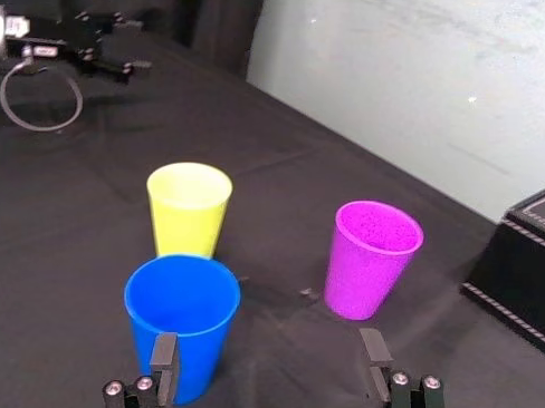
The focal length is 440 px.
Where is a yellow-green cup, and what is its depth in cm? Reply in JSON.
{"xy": [189, 193], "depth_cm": 37.3}
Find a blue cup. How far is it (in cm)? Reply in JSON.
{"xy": [187, 295], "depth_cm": 29.8}
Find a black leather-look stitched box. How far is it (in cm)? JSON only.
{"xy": [532, 275], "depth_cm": 34.4}
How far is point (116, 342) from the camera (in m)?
0.31
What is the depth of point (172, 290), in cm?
29.3
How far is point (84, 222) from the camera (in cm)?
41.6
